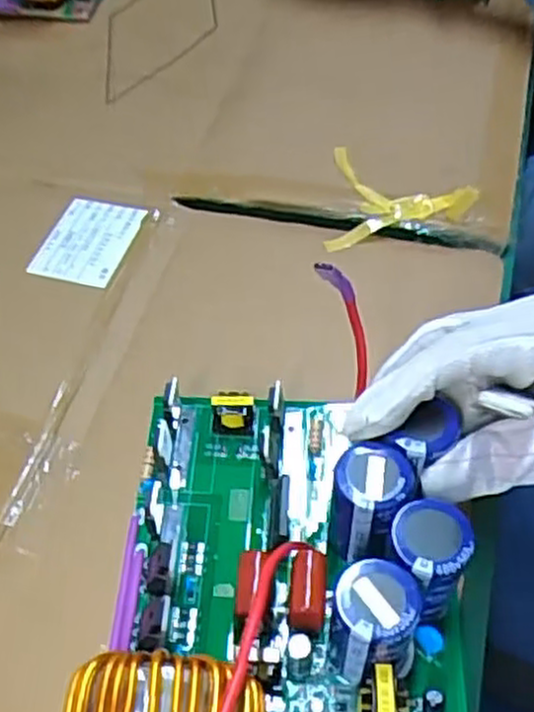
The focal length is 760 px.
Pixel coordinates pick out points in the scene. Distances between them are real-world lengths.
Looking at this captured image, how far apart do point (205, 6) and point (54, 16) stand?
119 millimetres

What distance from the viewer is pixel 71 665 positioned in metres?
0.299

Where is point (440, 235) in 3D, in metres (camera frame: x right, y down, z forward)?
(0.098, -0.067, 0.448)

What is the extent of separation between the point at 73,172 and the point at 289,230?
146mm

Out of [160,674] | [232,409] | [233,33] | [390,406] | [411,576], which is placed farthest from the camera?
[233,33]

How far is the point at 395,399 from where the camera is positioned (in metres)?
0.289

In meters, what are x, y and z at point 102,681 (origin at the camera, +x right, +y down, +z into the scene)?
(-0.052, 0.103, 0.231)

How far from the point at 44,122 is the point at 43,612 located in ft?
1.101

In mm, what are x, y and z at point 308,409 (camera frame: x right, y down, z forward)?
(20, 26, 367)

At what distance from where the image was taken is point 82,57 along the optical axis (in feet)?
1.883

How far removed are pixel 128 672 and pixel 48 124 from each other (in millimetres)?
394

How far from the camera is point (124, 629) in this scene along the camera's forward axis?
0.303 m

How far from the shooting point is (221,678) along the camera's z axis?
0.761ft

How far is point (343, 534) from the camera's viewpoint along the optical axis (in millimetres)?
322

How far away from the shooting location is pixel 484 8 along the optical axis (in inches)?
23.94

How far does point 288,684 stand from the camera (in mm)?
284

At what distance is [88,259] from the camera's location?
44.5cm

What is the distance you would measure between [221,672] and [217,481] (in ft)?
0.381

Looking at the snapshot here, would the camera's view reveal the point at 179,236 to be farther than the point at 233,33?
No

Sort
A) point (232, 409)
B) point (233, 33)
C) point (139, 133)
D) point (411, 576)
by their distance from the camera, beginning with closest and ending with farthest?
point (411, 576) → point (232, 409) → point (139, 133) → point (233, 33)

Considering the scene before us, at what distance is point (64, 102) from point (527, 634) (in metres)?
0.446

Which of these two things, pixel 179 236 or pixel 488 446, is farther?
pixel 179 236

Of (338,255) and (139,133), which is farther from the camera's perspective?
(139,133)
